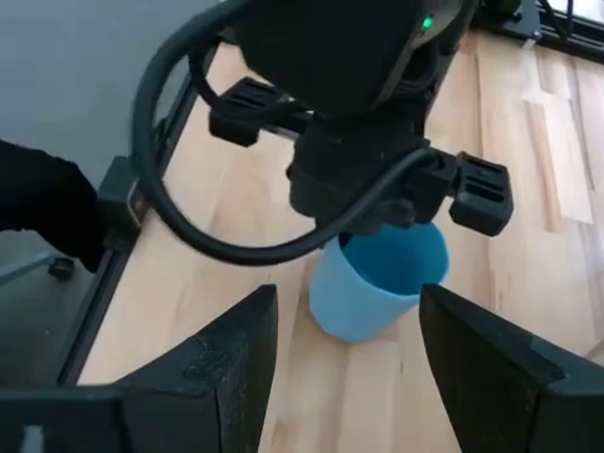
side offset from the gripper to the blue mug near column 384, row 295 ... Right by 3.4 cm.
forward gripper travel left to the blue mug near column 384, row 295 ... 13.6 cm.
